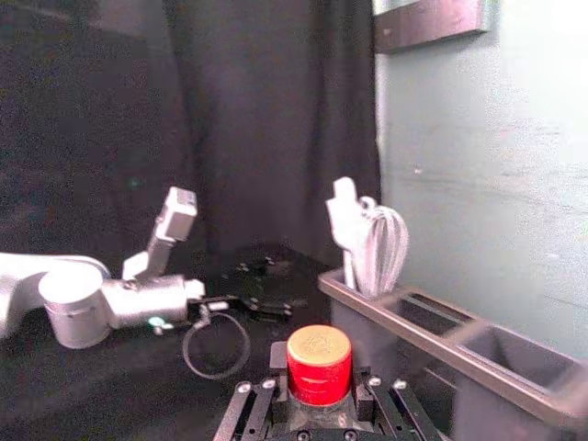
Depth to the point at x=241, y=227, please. 94.2 cm
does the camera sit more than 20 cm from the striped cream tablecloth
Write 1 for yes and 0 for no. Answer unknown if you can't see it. unknown
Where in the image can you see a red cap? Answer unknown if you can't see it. x=319, y=363
